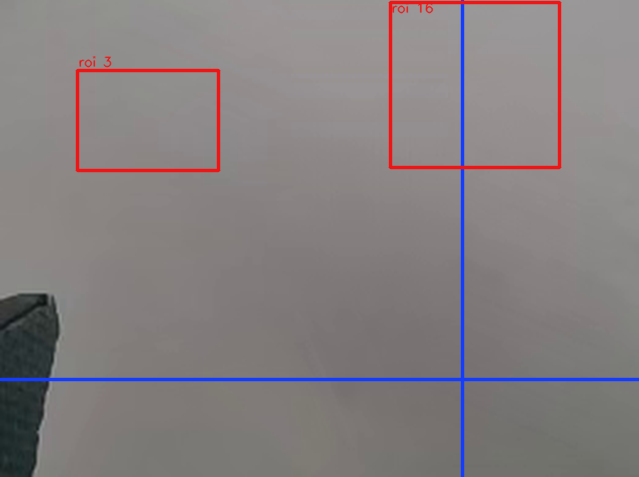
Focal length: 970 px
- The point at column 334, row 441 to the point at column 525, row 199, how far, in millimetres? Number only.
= 68
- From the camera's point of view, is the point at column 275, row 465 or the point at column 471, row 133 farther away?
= point at column 471, row 133
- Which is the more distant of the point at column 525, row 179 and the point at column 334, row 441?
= point at column 525, row 179
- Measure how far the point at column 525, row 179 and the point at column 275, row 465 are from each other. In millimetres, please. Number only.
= 82
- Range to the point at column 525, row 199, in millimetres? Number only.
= 190
